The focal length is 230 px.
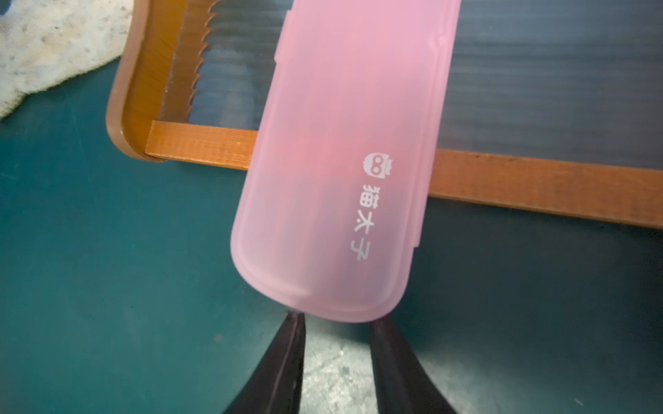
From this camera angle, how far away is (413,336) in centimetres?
11.7

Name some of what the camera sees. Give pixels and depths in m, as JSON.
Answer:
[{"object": "shelf", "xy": [538, 186], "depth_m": 0.098}, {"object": "desk", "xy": [107, 286], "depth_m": 0.157}, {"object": "pink case", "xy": [341, 161], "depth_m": 0.093}]

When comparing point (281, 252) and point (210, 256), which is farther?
point (210, 256)

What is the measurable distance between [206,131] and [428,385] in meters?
0.142

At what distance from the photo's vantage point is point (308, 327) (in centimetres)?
12.5

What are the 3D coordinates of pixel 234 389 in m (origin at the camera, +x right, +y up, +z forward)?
(-0.053, -0.099, 0.130)

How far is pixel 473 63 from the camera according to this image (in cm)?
12.0

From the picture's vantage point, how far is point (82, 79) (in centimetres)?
19.3

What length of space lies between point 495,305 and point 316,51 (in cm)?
14.0

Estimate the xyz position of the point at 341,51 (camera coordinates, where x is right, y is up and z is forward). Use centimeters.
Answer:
(0.5, 6.2, 10.3)

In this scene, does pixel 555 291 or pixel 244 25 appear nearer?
pixel 555 291

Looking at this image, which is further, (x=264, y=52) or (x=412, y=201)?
(x=264, y=52)

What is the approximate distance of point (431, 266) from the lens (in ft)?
0.396

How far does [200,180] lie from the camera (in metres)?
0.155

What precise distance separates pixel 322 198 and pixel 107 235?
171 mm

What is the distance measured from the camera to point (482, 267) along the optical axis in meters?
0.116

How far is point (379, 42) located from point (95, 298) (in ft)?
0.744

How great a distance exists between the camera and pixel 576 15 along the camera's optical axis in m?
0.114
